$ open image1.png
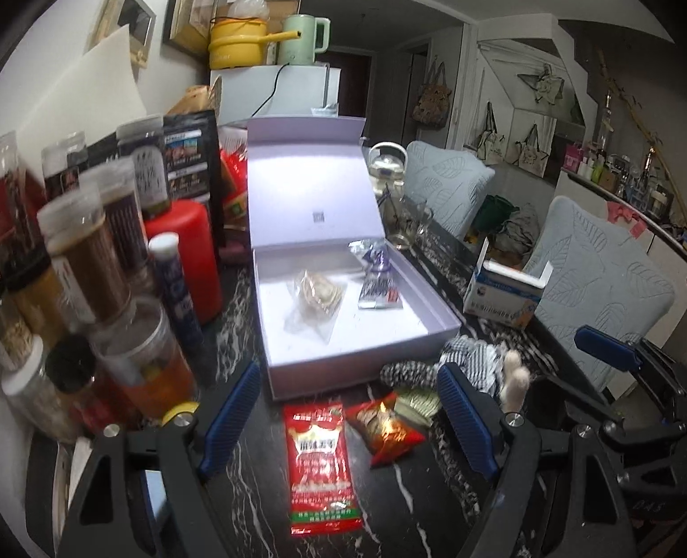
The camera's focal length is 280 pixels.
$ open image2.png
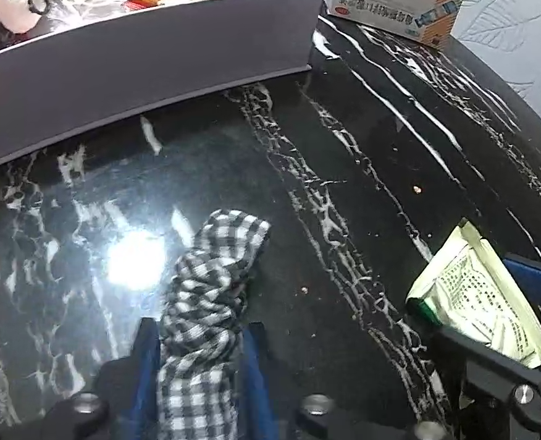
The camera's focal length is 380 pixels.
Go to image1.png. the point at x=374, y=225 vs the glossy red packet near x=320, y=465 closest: the glossy red packet near x=320, y=465
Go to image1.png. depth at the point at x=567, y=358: 0.330 m
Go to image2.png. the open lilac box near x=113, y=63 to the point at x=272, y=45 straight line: 0.094 m
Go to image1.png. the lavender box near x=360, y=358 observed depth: 0.265 m
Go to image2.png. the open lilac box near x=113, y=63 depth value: 0.153 m
